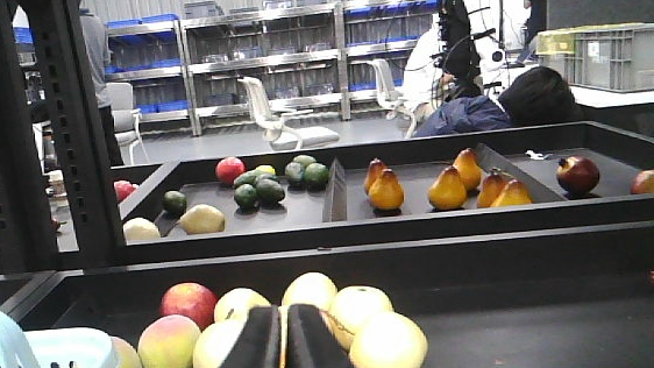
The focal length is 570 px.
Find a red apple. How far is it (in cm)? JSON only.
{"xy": [230, 168], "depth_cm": 156.7}
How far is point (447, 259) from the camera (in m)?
0.841
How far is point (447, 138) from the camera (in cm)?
159.8
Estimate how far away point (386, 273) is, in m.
0.851
